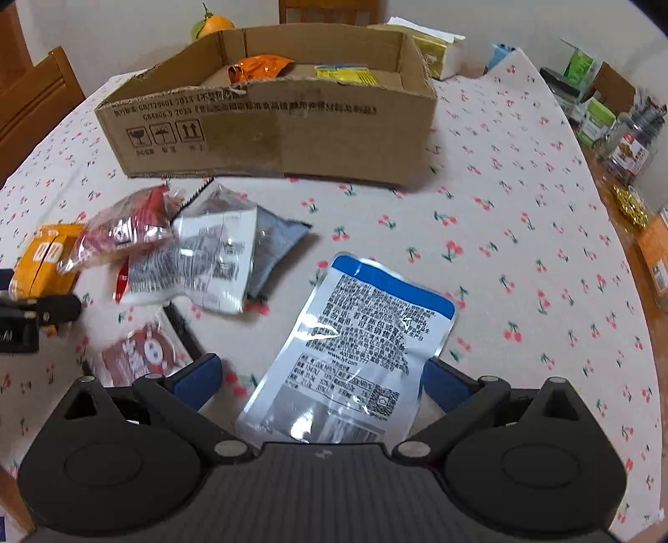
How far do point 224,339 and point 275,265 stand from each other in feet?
0.173

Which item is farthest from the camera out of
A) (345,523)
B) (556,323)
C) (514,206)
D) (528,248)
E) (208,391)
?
(514,206)

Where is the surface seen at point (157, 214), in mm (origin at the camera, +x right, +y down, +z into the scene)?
(-95, -41, 158)

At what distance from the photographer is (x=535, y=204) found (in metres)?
0.223

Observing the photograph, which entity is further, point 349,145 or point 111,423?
point 349,145

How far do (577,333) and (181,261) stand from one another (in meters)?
0.258

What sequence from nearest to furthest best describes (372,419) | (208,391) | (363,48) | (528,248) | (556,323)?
(208,391) < (372,419) < (556,323) < (528,248) < (363,48)

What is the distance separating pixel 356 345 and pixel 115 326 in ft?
0.476

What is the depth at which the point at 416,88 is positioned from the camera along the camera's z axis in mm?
210

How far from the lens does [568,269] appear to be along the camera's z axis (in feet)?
0.616

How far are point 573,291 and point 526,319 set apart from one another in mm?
62

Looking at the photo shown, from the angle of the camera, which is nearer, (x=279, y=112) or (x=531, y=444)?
(x=531, y=444)

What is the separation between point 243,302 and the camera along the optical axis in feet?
0.498

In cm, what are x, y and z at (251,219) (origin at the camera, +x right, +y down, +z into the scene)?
(-4.1, -3.8, 17.0)

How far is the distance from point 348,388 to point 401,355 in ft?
0.107

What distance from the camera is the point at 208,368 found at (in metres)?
0.119

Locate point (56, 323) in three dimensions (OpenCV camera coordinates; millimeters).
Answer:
(-162, 23, 136)

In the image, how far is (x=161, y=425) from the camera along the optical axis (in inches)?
2.62

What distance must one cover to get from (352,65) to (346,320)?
34.5 cm

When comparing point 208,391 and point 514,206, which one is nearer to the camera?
point 208,391

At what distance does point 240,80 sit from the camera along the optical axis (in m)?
0.259

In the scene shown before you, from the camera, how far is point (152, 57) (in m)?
0.464

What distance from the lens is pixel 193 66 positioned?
274mm
